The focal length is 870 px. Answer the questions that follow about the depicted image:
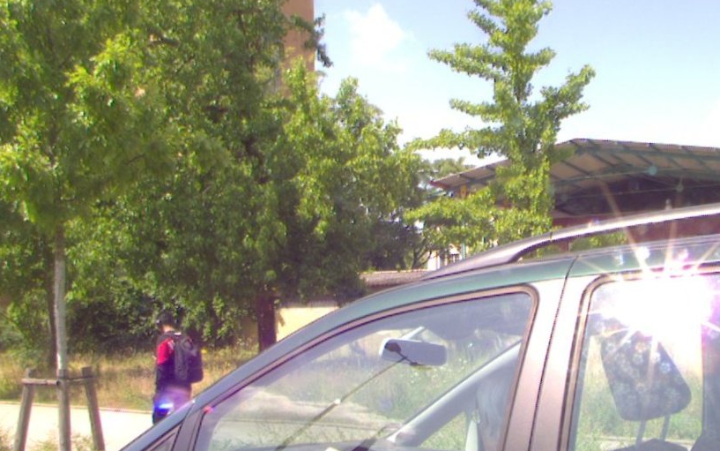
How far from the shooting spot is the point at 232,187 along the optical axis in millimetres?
19560

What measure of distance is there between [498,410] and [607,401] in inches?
15.7

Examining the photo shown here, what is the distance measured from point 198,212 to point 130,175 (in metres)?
11.1

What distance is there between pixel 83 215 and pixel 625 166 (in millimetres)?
44041

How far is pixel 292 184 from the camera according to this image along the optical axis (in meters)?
20.2

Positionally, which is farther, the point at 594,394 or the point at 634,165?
the point at 634,165

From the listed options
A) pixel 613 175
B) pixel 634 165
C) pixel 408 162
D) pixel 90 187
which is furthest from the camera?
pixel 613 175

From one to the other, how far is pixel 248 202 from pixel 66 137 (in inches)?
428

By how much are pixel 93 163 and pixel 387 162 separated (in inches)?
401

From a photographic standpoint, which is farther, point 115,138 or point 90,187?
point 90,187

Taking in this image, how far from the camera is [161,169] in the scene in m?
8.90

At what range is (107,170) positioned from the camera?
27.0 feet

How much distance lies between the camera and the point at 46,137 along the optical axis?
8397 millimetres

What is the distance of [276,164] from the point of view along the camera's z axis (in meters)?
20.3

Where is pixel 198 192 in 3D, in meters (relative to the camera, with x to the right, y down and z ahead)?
(-3.56, -0.66, 20.04)

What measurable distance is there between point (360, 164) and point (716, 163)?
30884 millimetres

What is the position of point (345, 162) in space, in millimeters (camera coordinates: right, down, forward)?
(-262, -1228, 18574)

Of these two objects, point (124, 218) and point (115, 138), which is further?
point (124, 218)

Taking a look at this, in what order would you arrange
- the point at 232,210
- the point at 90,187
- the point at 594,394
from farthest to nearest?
the point at 232,210 → the point at 90,187 → the point at 594,394

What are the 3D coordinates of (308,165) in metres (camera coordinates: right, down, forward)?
(-1.10, -1.26, 19.94)

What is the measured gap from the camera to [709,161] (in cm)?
4008

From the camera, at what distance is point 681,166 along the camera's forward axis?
45235 millimetres

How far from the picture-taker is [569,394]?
5.00 feet
